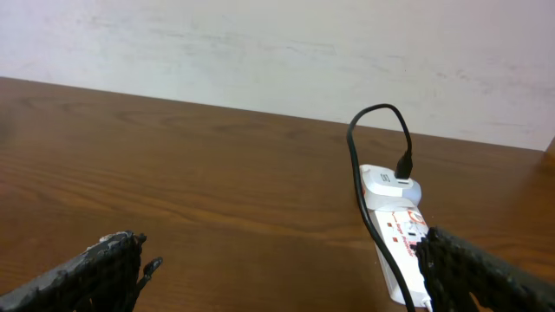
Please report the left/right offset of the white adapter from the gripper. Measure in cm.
13.8 cm right
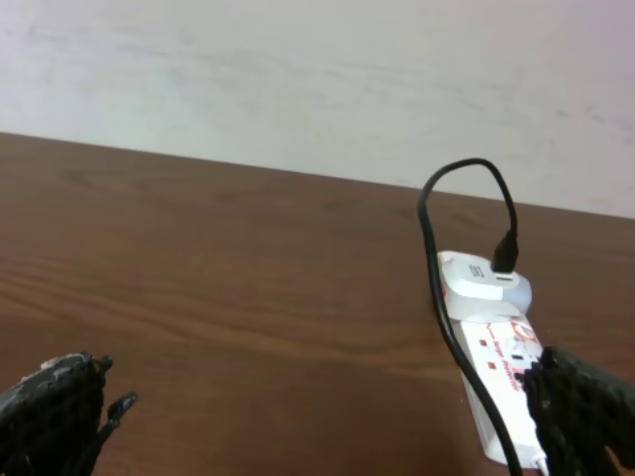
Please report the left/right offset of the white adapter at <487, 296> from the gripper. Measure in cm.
13.8 cm right
